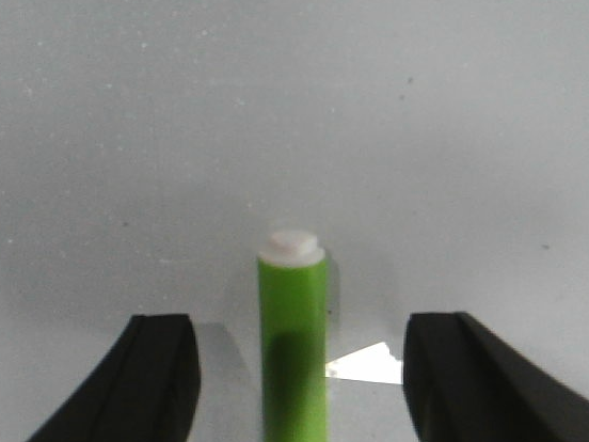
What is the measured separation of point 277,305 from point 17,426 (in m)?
0.074

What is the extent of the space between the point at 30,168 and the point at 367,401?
98mm

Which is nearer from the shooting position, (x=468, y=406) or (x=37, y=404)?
(x=468, y=406)

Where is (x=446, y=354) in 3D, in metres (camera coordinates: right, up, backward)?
(0.027, -0.024, -0.095)

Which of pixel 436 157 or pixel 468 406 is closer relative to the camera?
pixel 468 406

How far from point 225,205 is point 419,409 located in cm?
6.0

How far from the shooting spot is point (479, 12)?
0.114m

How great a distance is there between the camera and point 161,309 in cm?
12.6

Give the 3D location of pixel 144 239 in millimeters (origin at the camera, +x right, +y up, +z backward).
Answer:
(-35, -4, -123)

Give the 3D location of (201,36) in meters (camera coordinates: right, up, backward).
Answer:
(-0.021, 0.040, -0.115)

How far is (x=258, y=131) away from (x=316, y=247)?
30 millimetres

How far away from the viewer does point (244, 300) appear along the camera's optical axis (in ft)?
0.414

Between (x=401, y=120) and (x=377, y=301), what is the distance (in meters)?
0.043

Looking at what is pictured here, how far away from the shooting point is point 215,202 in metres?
0.122

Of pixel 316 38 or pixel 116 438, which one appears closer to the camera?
pixel 116 438

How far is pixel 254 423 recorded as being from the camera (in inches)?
5.22

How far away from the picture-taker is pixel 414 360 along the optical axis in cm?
10.1

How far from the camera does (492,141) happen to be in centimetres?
11.9

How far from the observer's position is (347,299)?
126 mm

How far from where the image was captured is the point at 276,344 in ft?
0.390

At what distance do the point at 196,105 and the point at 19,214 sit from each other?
49 millimetres
